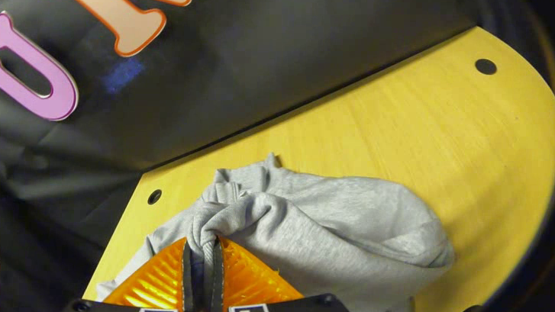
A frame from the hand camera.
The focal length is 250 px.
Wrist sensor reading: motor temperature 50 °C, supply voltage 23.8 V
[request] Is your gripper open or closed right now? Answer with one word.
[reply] Closed
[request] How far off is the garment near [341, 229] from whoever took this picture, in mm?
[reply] 286
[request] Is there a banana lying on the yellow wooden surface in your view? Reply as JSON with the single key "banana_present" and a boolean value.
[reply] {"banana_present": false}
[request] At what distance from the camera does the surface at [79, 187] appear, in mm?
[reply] 585
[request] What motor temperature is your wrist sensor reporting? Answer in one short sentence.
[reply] The motor temperature is 50 °C.
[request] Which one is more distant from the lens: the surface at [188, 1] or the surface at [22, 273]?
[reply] surface at [22, 273]
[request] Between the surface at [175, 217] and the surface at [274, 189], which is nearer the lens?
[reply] surface at [274, 189]
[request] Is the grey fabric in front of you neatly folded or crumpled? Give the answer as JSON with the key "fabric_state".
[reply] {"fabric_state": "crumpled"}
